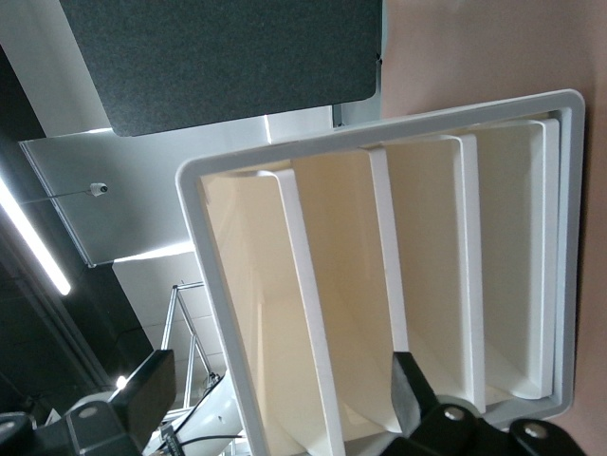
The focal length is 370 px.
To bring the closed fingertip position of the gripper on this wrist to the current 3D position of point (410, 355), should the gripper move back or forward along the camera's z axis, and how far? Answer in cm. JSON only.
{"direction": "back", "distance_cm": 2.1}

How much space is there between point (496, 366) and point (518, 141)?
0.726 feet

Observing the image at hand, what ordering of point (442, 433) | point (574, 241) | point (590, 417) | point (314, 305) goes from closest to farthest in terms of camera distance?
point (442, 433), point (314, 305), point (574, 241), point (590, 417)

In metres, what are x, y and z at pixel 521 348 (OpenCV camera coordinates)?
(0.207, 0.112, 0.352)

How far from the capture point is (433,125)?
0.25m

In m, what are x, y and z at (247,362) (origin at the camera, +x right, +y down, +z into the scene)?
(-0.045, 0.099, 0.279)

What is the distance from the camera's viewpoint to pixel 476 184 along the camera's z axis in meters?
0.27

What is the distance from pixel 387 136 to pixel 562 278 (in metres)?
0.19

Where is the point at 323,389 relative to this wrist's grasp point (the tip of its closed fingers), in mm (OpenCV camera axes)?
(24, 60, 119)

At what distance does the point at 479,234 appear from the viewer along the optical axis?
0.28 metres

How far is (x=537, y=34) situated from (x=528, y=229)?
160 mm

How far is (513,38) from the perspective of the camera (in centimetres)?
32.6

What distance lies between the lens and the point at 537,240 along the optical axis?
30.9 cm

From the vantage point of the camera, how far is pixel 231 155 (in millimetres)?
236

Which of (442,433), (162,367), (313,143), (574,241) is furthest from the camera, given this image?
(574,241)

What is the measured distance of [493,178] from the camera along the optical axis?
291 millimetres

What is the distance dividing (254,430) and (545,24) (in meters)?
0.40

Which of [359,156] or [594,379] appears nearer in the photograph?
[359,156]

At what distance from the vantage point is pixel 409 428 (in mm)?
123

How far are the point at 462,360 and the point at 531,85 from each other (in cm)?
24.9

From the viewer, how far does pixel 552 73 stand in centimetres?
29.1

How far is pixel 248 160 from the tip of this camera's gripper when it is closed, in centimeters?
13.4

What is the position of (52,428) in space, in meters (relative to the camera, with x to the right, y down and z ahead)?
(-0.072, 0.056, 0.104)

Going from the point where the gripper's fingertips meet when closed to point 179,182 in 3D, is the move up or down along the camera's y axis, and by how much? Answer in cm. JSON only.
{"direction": "up", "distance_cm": 9.4}

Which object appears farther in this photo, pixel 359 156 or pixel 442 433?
pixel 359 156

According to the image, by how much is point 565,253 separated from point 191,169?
11.51 inches

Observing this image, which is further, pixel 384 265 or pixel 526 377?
pixel 526 377
